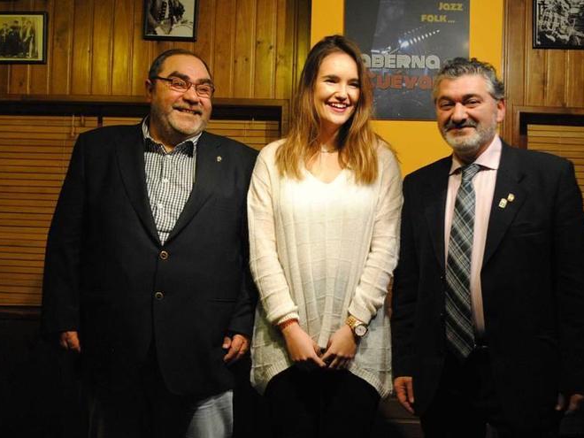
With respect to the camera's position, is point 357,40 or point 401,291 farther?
point 357,40

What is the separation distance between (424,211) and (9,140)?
2.62 m

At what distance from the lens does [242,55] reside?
11.2ft

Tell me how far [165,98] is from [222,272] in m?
0.68

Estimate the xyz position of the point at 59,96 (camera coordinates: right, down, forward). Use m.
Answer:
(-1.27, -0.67, 3.49)

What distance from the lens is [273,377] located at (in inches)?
78.1

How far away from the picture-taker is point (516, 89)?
11.0 ft

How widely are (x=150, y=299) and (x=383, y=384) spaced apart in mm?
832

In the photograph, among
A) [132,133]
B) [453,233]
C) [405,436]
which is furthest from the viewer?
[405,436]

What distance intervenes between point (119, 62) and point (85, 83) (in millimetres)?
225

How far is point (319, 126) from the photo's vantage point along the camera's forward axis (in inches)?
85.0

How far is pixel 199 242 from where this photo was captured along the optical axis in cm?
220

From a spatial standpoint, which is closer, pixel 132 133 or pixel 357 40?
pixel 132 133

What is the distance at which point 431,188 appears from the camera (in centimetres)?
208

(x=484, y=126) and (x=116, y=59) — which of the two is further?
(x=116, y=59)

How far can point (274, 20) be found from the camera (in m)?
3.41

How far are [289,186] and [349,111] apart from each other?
13.2 inches

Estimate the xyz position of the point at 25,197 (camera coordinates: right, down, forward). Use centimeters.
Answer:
(-150, -12, 360)

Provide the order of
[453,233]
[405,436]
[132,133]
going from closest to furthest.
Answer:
1. [453,233]
2. [132,133]
3. [405,436]

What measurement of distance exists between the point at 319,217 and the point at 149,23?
1.98 m

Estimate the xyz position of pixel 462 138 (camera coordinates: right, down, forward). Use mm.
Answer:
(543, -257, 1991)

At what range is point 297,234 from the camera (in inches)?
79.8

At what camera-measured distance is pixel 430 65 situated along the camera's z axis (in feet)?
10.5
